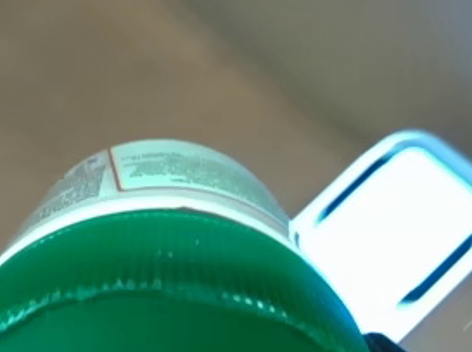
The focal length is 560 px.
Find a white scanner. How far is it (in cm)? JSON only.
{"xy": [408, 218], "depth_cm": 32.5}
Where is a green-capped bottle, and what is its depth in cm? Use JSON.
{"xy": [161, 301], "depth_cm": 6.8}
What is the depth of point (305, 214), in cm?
34.2
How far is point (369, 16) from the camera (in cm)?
36.4
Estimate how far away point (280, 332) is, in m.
0.068
